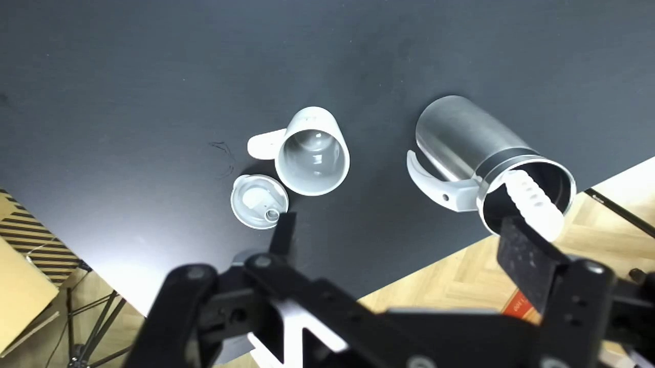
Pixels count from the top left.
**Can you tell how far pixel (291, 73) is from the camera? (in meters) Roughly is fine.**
0.51 m

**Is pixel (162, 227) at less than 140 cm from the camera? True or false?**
True

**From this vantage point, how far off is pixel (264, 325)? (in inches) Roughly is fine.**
5 in

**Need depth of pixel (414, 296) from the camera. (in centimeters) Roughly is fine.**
169 cm

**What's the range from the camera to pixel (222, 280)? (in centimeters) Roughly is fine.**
11 cm

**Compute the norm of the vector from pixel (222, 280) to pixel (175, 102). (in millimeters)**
469 mm

